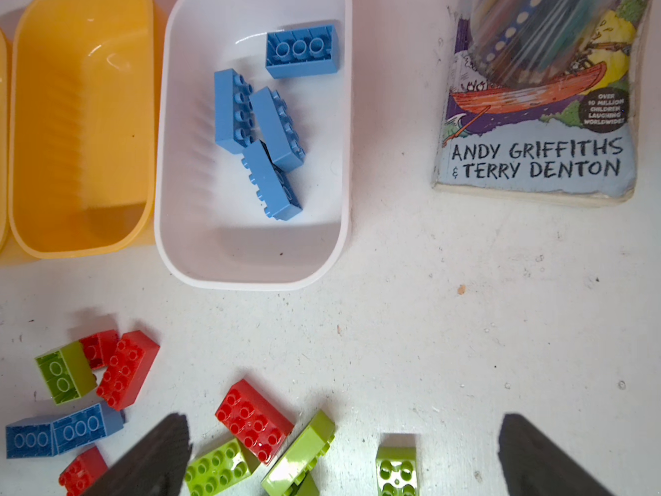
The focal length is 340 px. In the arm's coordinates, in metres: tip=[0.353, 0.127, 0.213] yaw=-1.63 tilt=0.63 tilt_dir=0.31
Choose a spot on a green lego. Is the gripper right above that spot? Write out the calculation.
Green lego: at (303, 453)
Spot straight below the gripper: (396, 331)
Offset right in the image ≈ -0.072 m
Offset up in the image ≈ -0.087 m
Image right, in the arm's axes = (cos(yaw), sin(yaw)) = (cos(-1.63), sin(-1.63)) = (-0.059, -0.998)
Image up, in the arm's axes = (-sin(yaw), cos(yaw)) = (0.998, -0.059)
Move = offset right × image right + offset up × image up = -0.072 × (-0.059, -0.998) + (-0.087) × (0.998, -0.059) = (-0.083, 0.077) m
Goal = tip + move = (0.353, 0.127) + (-0.083, 0.077) = (0.270, 0.204) m
Distance to move = √((-0.083)² + 0.077²) = 0.113 m
Lined up (within 0.02 m)? 0.113 ≥ 0.02, so no
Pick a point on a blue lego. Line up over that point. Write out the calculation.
Blue lego: at (300, 50)
Spot straight below the gripper: (396, 331)
Offset right in the image ≈ -0.079 m
Offset up in the image ≈ 0.236 m
Image right, in the arm's axes = (cos(yaw), sin(yaw)) = (cos(-1.63), sin(-1.63)) = (-0.059, -0.998)
Image up, in the arm's axes = (-sin(yaw), cos(yaw)) = (0.998, -0.059)
Move = offset right × image right + offset up × image up = -0.079 × (-0.059, -0.998) + 0.236 × (0.998, -0.059) = (0.240, 0.065) m
Goal = tip + move = (0.353, 0.127) + (0.240, 0.065) = (0.593, 0.192) m
Distance to move = √(0.240² + 0.065²) = 0.249 m
Lined up before moving (within 0.02 m)? 0.249 ≥ 0.02, so no
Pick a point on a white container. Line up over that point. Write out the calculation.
White container: at (223, 247)
Spot straight below the gripper: (396, 331)
Offset right in the image ≈ -0.164 m
Offset up in the image ≈ 0.070 m
Image right, in the arm's axes = (cos(yaw), sin(yaw)) = (cos(-1.63), sin(-1.63)) = (-0.059, -0.998)
Image up, in the arm's axes = (-sin(yaw), cos(yaw)) = (0.998, -0.059)
Move = offset right × image right + offset up × image up = -0.164 × (-0.059, -0.998) + 0.070 × (0.998, -0.059) = (0.080, 0.160) m
Goal = tip + move = (0.353, 0.127) + (0.080, 0.160) = (0.433, 0.287) m
Distance to move = √(0.080² + 0.160²) = 0.179 m
Lined up before moving (within 0.02 m)? 0.179 ≥ 0.02, so no
